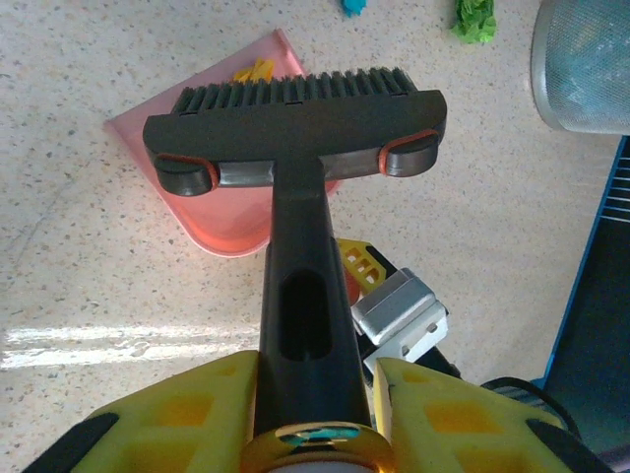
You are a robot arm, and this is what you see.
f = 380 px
The spot at (127, 351): more than 700 mm from the lens or not? Answer yes or no.
Answer:
No.
What is the distance between the camera and the brush at pixel (295, 112) in mm?
Answer:
158
Tell me how far into the scene the spot at (460, 91) sits, measured from the camera. Use mm.
Answer:
419
